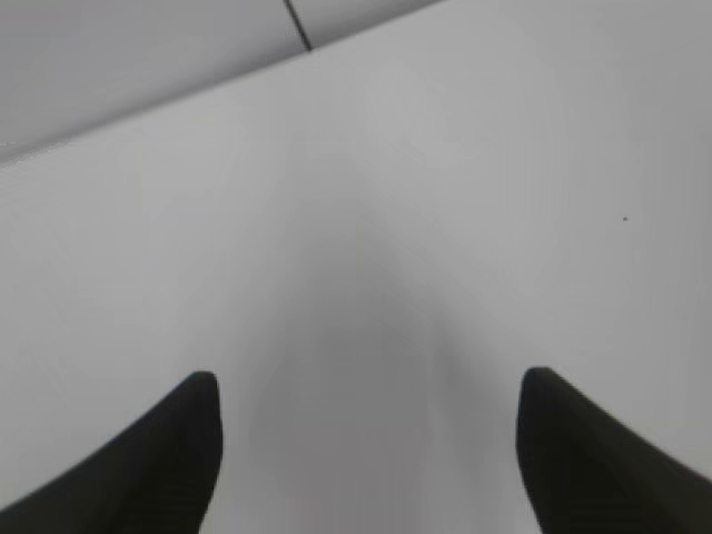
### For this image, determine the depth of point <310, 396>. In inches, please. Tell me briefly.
From where the picture was taken, point <310, 396> is about 10.6 inches away.

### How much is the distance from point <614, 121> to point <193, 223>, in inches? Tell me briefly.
Point <614, 121> and point <193, 223> are 9.7 inches apart.

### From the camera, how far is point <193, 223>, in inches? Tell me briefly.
The z-distance from the camera to point <193, 223> is 13.6 inches.

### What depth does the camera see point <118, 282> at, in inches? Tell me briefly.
Point <118, 282> lies at roughly 13.6 inches from the camera.

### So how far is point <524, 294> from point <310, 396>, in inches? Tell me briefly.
The straight-line distance between point <524, 294> and point <310, 396> is 4.5 inches.

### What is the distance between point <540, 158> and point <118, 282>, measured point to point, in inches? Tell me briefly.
Taking depth into account, point <540, 158> and point <118, 282> are 10.3 inches apart.

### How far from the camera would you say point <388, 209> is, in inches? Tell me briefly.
Looking through the camera, point <388, 209> is about 11.8 inches away.

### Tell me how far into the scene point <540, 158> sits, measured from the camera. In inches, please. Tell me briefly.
The distance between the lens and point <540, 158> is 11.0 inches.

